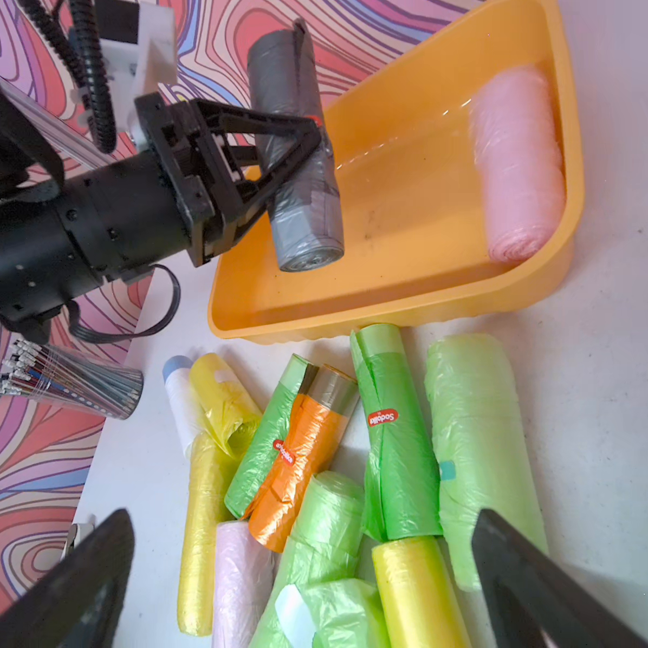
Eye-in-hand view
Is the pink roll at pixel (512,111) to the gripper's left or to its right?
Right

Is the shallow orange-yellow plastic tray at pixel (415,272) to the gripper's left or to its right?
Right

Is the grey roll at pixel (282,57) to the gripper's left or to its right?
Left

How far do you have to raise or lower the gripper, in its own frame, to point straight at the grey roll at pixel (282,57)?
Up: 12.7 cm

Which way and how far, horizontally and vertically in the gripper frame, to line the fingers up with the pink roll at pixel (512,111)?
Right: 15.7 cm, then up: 9.8 cm

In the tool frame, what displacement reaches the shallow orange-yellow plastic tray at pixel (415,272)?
Right: 10.3 cm, then down: 2.4 cm, then forward: 26.1 cm

